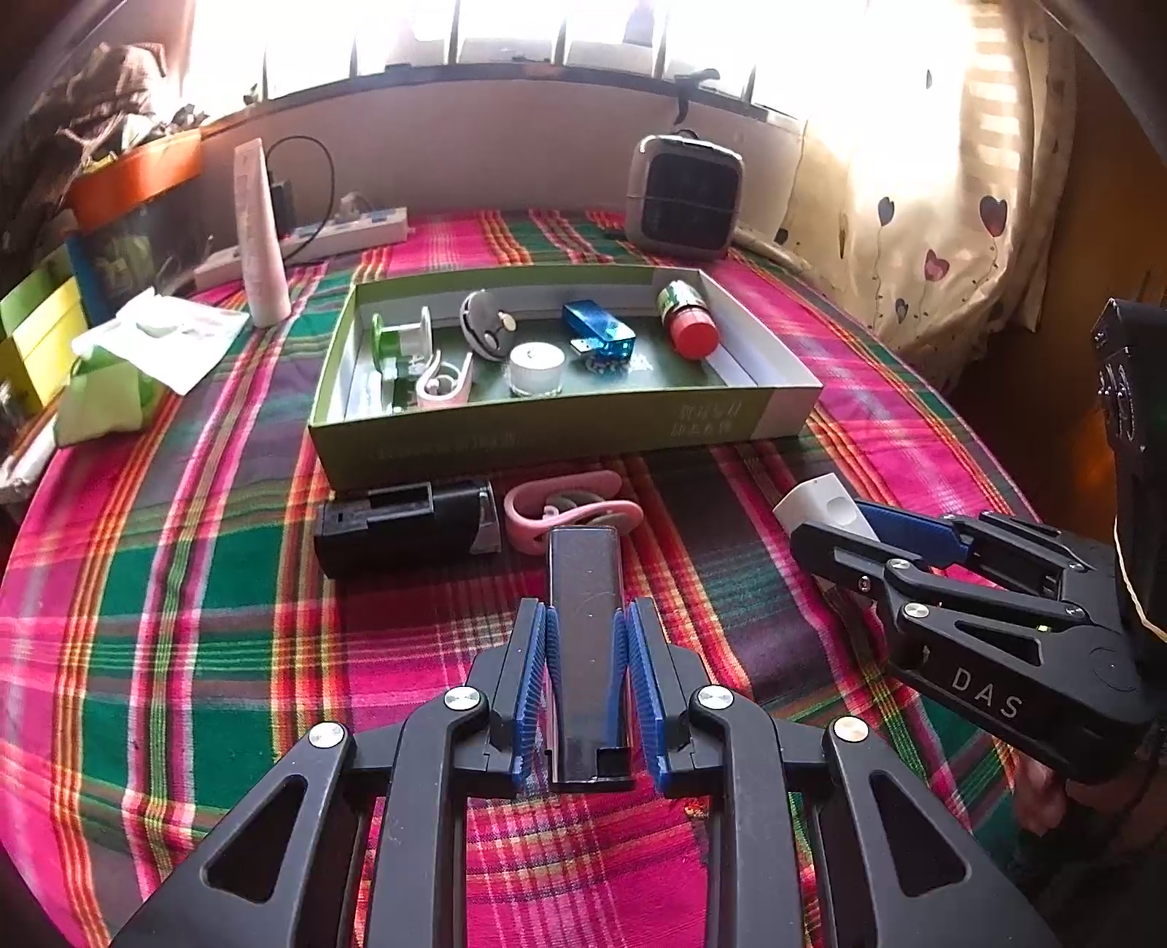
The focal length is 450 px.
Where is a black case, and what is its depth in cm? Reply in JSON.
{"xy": [405, 526], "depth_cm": 14.0}
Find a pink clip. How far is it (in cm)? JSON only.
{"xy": [562, 511], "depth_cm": 16.3}
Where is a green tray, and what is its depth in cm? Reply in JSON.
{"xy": [555, 431], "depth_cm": 18.0}
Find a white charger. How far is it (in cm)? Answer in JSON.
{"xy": [817, 507], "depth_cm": 15.4}
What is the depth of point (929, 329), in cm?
47.0
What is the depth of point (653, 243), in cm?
40.7
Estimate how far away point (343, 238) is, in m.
0.36
